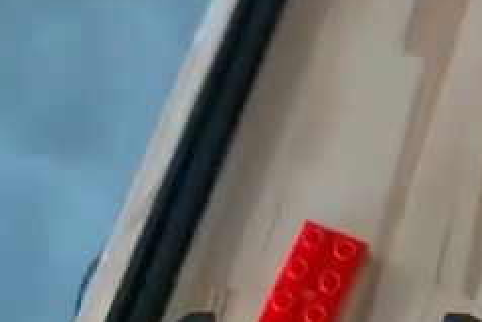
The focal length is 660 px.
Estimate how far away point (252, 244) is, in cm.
32.4
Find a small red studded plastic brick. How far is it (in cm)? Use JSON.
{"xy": [327, 256], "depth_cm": 29.6}
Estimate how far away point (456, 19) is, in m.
0.338
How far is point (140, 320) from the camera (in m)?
0.312
